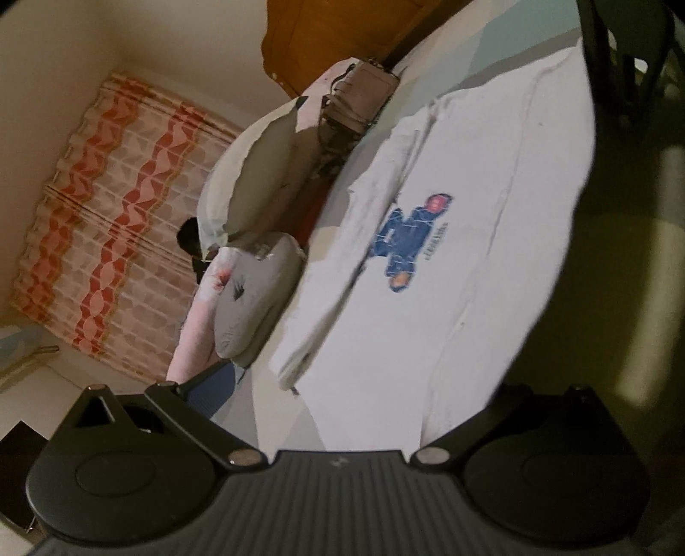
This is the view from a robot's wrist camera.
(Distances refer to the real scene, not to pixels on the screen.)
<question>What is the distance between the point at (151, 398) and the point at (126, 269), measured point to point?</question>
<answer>2.72 m</answer>
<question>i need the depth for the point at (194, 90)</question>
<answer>2.20 m</answer>
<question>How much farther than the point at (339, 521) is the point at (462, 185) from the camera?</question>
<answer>0.21 m</answer>
